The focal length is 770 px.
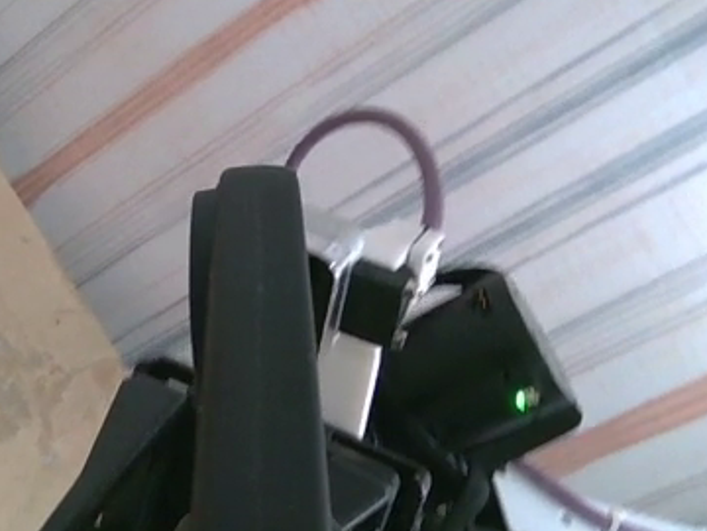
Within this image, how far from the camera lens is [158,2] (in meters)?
0.741

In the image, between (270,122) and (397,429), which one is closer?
(397,429)

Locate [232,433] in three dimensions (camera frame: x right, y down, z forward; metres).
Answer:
(-0.011, 0.015, 0.069)

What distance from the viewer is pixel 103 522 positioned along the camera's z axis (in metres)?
0.193

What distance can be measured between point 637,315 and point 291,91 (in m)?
0.390

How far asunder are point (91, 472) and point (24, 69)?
2.263 ft

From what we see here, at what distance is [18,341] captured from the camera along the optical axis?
624 mm

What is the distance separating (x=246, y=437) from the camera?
0.069 metres

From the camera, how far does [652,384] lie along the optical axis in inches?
30.52

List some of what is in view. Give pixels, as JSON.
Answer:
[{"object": "dark upright band", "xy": [262, 445]}]

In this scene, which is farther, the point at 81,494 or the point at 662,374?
the point at 662,374

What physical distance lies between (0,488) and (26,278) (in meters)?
0.219

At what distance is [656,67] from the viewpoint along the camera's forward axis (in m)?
0.711

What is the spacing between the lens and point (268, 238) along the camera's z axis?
0.083m

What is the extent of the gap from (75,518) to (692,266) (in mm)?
679

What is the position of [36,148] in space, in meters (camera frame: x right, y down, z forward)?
(-0.340, -0.126, 0.788)

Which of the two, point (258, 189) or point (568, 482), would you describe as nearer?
point (258, 189)

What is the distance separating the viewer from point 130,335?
824 millimetres
